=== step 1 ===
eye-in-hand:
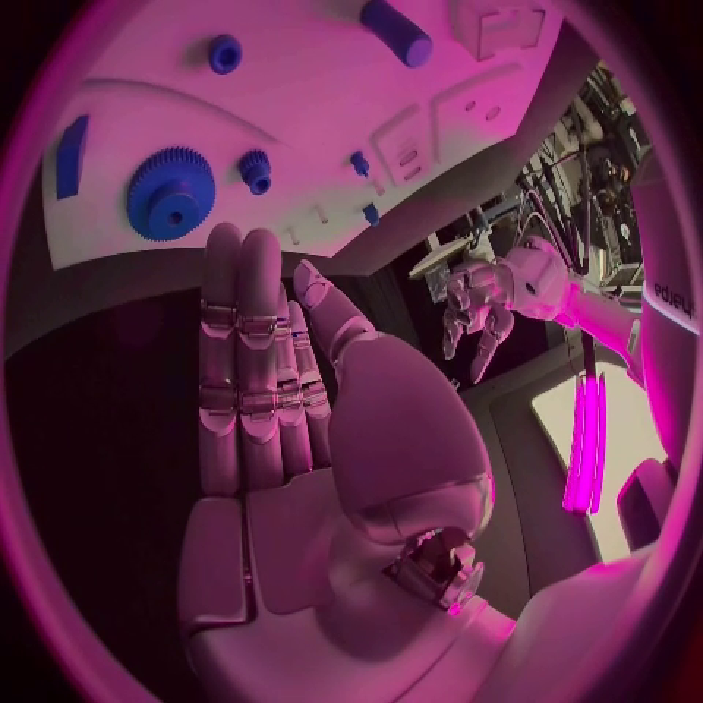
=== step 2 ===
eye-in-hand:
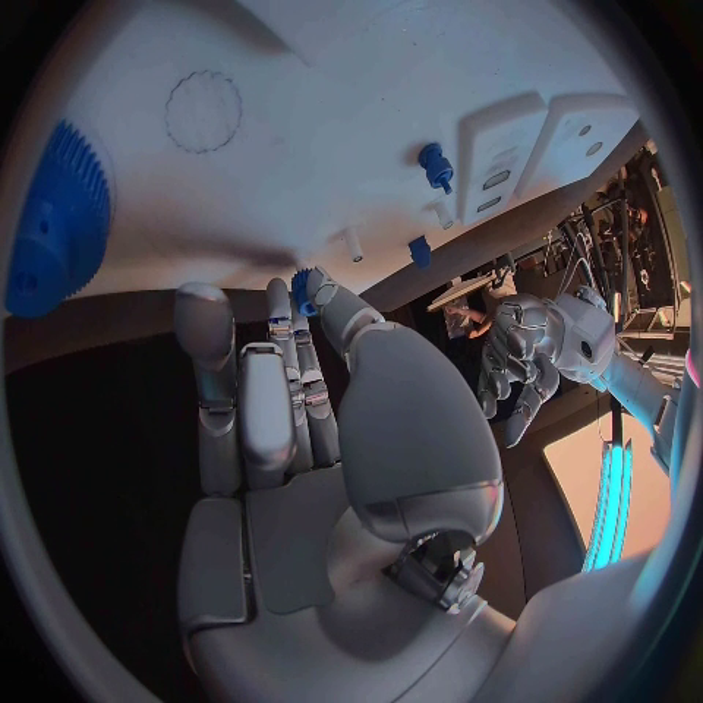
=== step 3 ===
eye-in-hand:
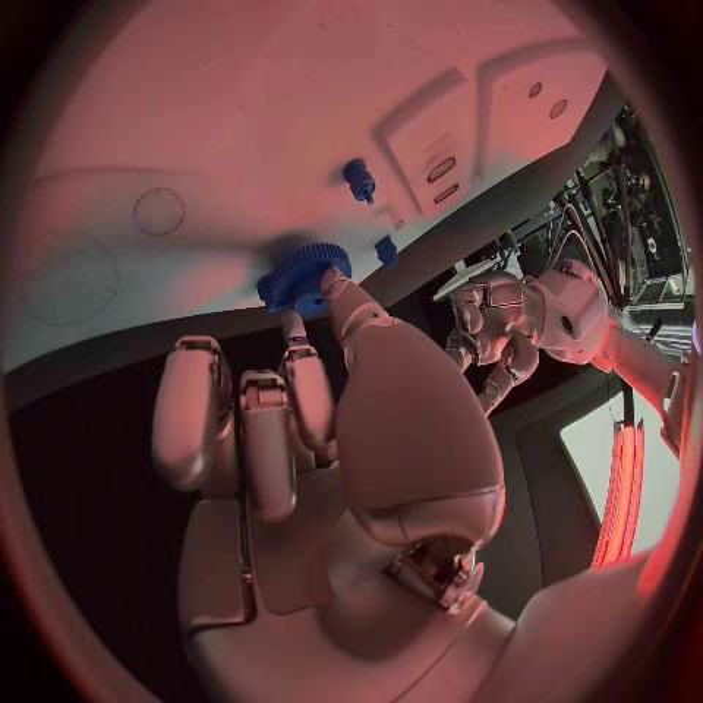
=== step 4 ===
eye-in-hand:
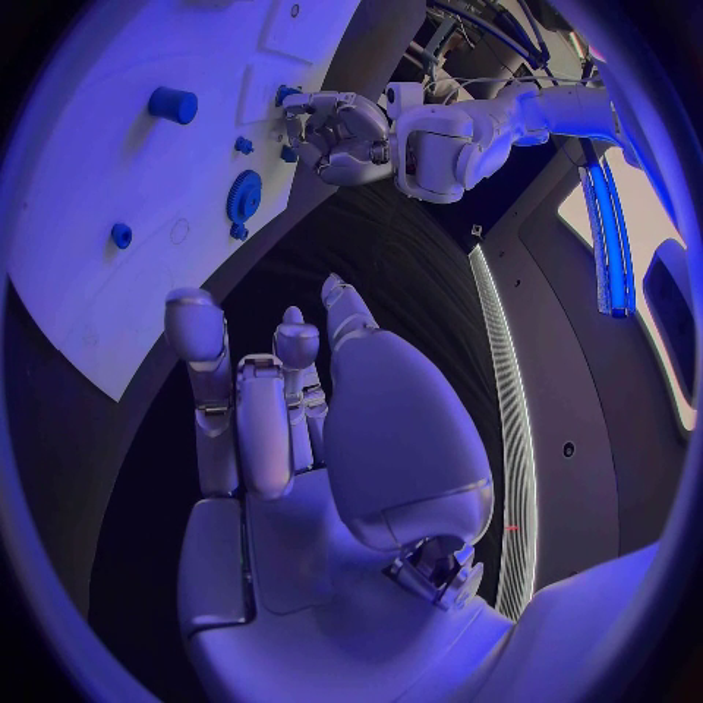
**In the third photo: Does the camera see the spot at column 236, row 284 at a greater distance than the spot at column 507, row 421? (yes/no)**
No

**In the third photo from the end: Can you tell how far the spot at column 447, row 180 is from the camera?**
It's about 7.8 cm away.

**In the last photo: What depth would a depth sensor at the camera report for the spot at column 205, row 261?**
21.2 cm or so.

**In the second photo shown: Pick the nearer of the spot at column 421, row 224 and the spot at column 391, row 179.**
The spot at column 391, row 179 is the nearer one.

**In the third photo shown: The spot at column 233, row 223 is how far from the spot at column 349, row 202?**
7.5 cm or so.

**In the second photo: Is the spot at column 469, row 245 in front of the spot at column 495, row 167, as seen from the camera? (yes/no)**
No

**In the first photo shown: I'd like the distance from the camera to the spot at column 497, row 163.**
26.0 cm or so.

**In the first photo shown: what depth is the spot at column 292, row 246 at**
25.8 cm.

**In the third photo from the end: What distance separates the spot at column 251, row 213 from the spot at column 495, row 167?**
approx 14.5 cm

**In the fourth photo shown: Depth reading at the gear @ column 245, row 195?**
Close to 20.0 cm.

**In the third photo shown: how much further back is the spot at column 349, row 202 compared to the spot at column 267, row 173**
The spot at column 349, row 202 is farther by 4.7 cm.

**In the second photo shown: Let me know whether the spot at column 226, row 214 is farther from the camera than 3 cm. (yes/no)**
Yes

